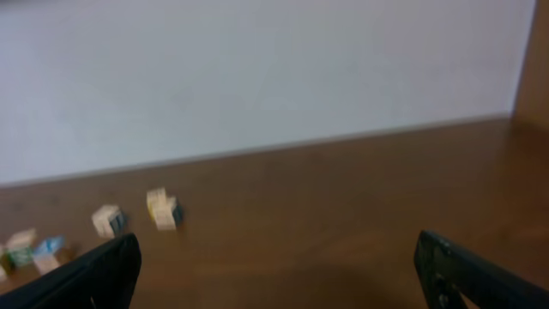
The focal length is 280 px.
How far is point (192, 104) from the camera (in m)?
0.593
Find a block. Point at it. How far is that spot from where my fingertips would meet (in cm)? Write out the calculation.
Where the fingertips would meet: at (271, 255), depth ≈ 9.5 cm
Block: at (107, 218), depth ≈ 41.8 cm
Forward = object depth - fingertip depth = 41.8 - 9.5 = 32.3 cm
Right of the fingertips ≈ -24.8 cm
Down from the fingertips ≈ 6.3 cm
Distance = √(forward² + right² + down²) = √(32.3² + (-24.8)² + 6.3²) = 41.2 cm
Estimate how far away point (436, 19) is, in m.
0.536
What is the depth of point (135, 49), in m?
0.544
